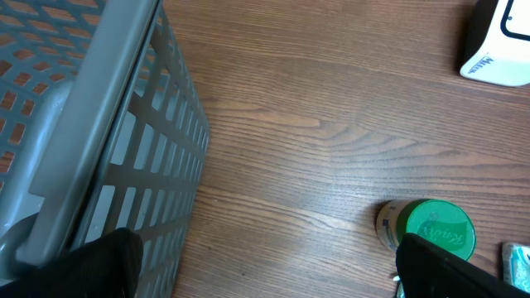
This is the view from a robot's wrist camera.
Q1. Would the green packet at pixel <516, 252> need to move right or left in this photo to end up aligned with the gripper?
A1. left

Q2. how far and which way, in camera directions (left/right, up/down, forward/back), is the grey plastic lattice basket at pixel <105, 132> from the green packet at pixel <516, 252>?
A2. left by 338 mm, up by 123 mm and back by 220 mm

